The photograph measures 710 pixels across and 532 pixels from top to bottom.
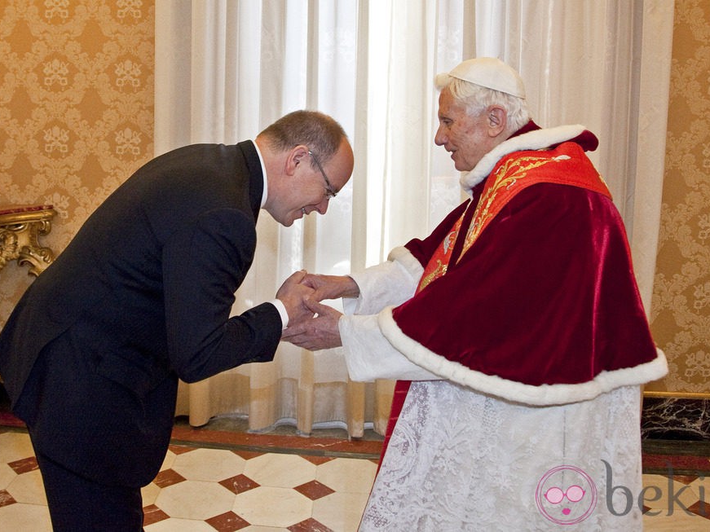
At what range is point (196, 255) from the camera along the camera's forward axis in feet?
5.03

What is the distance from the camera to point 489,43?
376cm

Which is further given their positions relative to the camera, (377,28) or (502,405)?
(377,28)

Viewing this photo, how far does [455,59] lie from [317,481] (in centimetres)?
216

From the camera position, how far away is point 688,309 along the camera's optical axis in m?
3.97

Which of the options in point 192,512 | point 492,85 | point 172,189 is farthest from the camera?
point 192,512

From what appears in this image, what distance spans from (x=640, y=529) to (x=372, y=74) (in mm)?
2614

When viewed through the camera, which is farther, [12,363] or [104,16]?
[104,16]

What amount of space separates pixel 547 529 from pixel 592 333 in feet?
1.67

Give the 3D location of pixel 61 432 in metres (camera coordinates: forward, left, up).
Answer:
(1.65, 0.64, -0.36)

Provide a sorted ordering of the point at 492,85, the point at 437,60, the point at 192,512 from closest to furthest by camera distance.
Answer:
the point at 492,85 < the point at 192,512 < the point at 437,60

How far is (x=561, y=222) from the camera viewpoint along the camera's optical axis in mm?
1815

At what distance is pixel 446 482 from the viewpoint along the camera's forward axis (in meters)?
1.91

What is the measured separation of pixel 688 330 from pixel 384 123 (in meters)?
1.94

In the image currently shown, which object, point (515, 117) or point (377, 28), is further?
point (377, 28)

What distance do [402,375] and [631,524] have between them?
0.70 meters

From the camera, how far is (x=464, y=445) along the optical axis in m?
1.90

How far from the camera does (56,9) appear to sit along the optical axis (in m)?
4.04

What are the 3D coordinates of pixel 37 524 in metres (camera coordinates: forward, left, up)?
(2.89, 1.21, -0.98)

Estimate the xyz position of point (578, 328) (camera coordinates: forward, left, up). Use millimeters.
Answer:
(1789, -530, -149)

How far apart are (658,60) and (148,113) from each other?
8.57 ft

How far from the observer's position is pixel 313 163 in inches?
75.0

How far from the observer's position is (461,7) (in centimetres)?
378
